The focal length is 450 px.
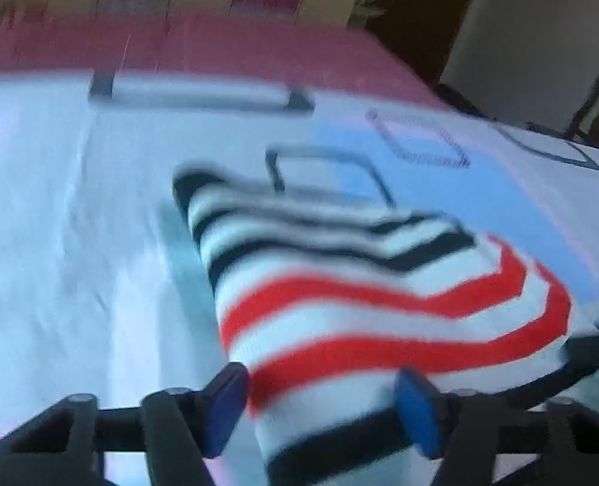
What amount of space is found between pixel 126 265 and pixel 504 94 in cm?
337.7

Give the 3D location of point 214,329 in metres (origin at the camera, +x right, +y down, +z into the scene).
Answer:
(-0.044, 0.044, 0.224)

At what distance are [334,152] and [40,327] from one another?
0.30 m

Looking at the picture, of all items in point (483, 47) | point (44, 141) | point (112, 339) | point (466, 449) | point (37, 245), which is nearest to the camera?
point (466, 449)

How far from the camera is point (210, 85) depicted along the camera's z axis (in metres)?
0.48

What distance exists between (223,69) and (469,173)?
0.94 meters

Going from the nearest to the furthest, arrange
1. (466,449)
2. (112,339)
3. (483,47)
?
(466,449)
(112,339)
(483,47)

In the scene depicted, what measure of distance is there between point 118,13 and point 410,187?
2.32m

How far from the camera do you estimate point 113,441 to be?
0.09 m

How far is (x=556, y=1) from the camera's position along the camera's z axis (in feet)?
7.85

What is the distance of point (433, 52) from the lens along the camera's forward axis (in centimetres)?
332.1

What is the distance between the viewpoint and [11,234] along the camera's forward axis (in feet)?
0.77

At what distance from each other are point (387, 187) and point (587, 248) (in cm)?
23.3

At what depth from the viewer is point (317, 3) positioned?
2399 millimetres

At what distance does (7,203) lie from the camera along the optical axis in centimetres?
25.4

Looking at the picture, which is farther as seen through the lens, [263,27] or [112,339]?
[263,27]

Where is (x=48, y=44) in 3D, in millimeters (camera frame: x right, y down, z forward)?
(-897, -711, 1282)

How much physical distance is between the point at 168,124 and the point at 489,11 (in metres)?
3.58

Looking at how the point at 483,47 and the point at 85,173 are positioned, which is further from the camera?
the point at 483,47

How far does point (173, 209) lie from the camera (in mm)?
292

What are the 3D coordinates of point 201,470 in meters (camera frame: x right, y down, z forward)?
(-0.017, 0.038, 0.066)

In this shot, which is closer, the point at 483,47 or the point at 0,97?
the point at 0,97

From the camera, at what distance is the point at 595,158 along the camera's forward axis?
71.0cm
